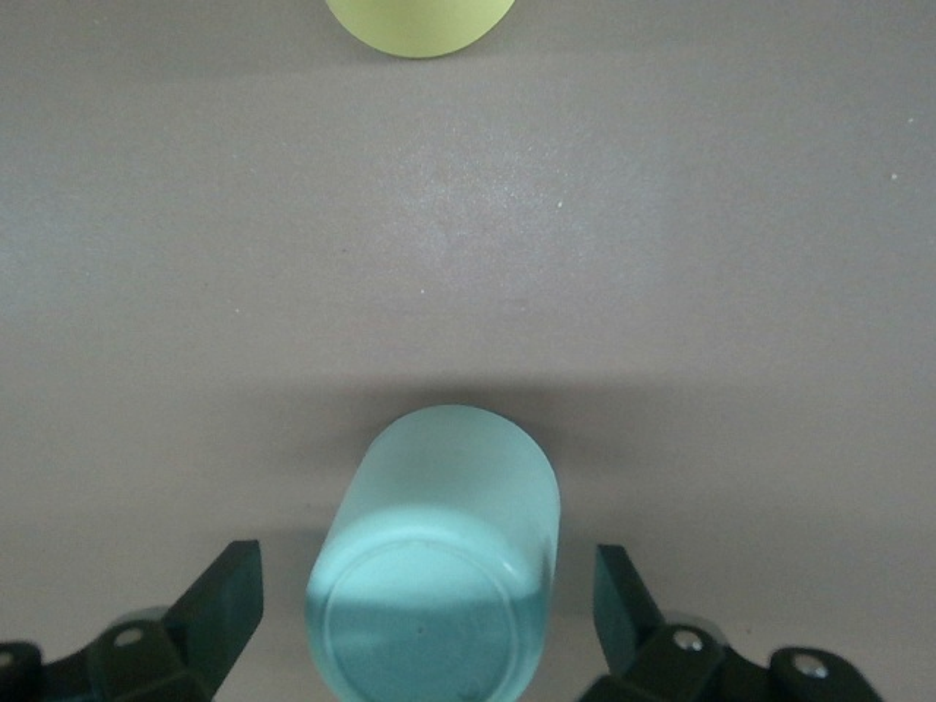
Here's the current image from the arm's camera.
(1) Is the cup at (430, 581) less than 10 centimetres from where the fingers end?
A. Yes
B. No
Solution: A
